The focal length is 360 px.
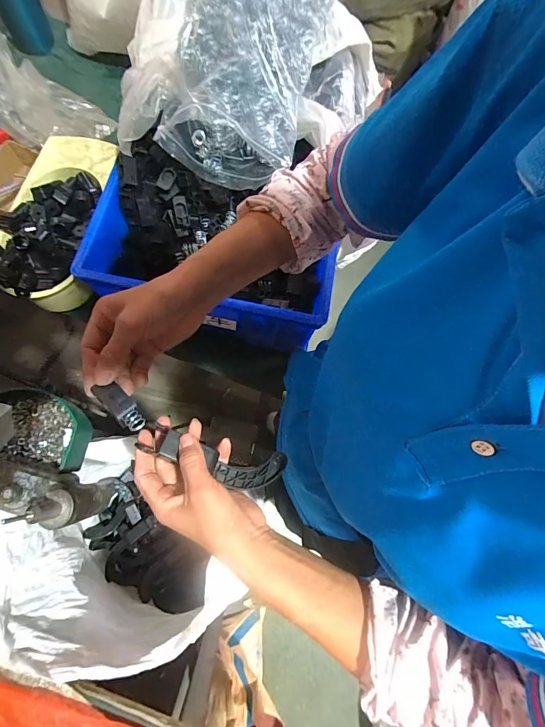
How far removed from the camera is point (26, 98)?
0.55m

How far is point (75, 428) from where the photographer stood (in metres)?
0.45

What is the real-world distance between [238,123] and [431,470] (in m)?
0.42

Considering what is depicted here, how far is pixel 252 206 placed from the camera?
1.118 feet

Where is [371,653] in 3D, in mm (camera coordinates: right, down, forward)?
(70, 206, 262)

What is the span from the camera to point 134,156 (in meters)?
0.49

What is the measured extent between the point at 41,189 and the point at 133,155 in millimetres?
135

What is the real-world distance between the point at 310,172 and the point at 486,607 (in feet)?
1.12

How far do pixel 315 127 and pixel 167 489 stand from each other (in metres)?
0.46

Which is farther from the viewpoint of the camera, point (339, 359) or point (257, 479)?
point (257, 479)

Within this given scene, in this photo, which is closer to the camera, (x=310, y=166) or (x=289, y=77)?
(x=310, y=166)

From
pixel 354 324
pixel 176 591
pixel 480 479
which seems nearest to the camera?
pixel 480 479

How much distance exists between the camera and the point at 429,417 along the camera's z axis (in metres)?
0.20

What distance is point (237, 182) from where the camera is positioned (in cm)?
50.4

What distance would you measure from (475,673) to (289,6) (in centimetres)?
64.2

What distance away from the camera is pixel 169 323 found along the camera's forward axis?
311 mm

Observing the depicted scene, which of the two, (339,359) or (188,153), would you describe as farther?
(188,153)

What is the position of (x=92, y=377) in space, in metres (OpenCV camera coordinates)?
(-0.158, 0.012, 0.309)

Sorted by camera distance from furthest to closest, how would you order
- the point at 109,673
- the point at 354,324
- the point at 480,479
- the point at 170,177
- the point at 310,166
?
the point at 170,177
the point at 109,673
the point at 310,166
the point at 354,324
the point at 480,479

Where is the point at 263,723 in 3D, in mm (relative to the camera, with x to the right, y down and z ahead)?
(-22, 813, 820)

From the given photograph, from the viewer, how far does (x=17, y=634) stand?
1.435 feet

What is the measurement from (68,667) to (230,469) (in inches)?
12.86

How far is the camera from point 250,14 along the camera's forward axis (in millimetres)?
389
